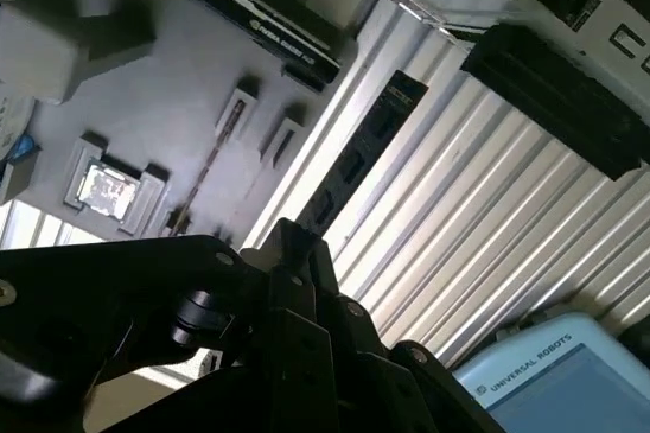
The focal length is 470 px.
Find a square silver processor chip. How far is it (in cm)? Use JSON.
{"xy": [108, 190], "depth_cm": 33.1}
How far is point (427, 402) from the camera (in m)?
0.107
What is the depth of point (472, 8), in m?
0.187
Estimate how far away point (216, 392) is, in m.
0.081
